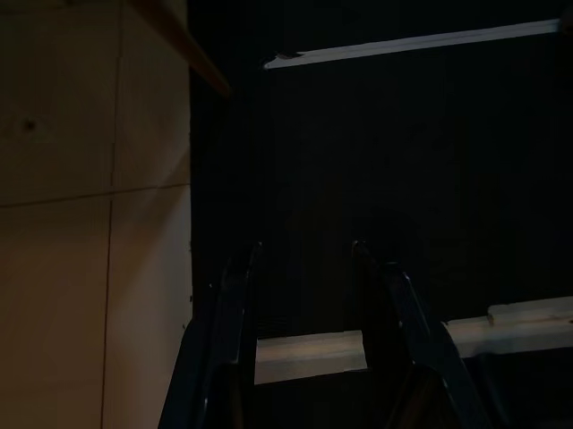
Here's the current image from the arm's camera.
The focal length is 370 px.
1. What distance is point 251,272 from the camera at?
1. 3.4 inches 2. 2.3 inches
1
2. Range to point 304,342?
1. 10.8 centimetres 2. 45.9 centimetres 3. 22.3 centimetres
2
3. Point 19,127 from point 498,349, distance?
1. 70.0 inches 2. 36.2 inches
2
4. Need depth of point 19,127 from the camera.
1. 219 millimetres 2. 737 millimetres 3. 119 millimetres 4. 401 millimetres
2
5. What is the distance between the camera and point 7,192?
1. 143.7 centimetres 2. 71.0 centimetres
2
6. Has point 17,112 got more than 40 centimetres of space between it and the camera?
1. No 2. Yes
2
